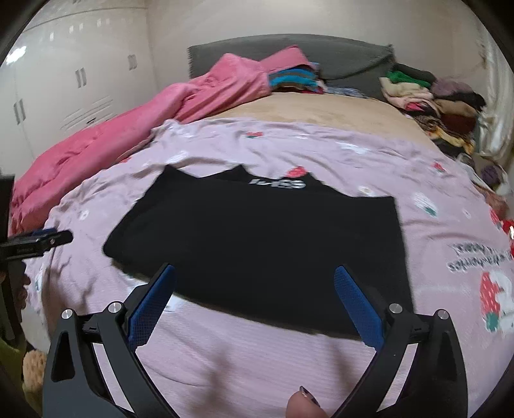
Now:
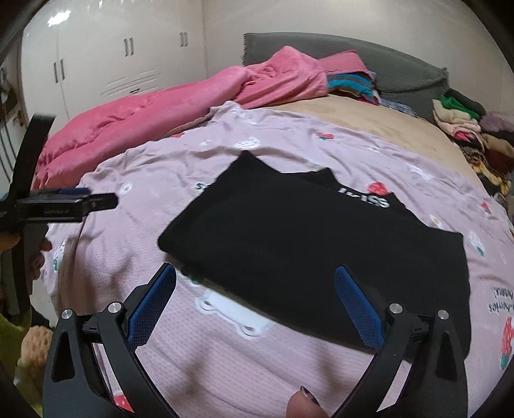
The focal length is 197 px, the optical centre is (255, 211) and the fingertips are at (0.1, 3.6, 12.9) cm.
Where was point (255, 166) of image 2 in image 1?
[175, 177]
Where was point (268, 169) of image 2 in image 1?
[187, 177]
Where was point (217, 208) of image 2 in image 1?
[144, 217]
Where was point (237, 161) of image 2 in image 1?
[161, 175]
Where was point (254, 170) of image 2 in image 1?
[174, 180]
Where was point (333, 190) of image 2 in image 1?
[245, 183]
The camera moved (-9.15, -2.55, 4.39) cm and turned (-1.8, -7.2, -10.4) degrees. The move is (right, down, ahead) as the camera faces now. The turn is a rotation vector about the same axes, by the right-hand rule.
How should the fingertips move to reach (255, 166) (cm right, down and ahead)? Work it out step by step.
Same point in image 1: (175, 177)
Lens distortion: too large to triangulate
Estimated depth ~ 32.4 cm
Right of the camera = (x - centre x) * depth / focal length = (255 - 255) * 32.4 / 197 = 0.0 cm
Down from the camera = (y - centre y) * depth / focal length = (166 - 211) * 32.4 / 197 = -7.4 cm
Offset = (right, down, depth) - fingertips = (0.0, -7.4, 32.4) - (0.1, 3.6, 12.9) = (-0.1, -11.0, 19.5) cm
Would the fingertips close on that exact spot? no
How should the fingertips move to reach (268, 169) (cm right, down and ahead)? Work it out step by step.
Same point in image 1: (187, 177)
Lens distortion: too large to triangulate
Estimated depth ~ 32.8 cm
Right of the camera = (x - centre x) * depth / focal length = (268 - 255) * 32.8 / 197 = 2.2 cm
Down from the camera = (y - centre y) * depth / focal length = (169 - 211) * 32.8 / 197 = -7.0 cm
Offset = (right, down, depth) - fingertips = (2.2, -7.0, 32.8) - (0.1, 3.6, 12.9) = (2.1, -10.6, 19.9) cm
Would the fingertips close on that exact spot? no
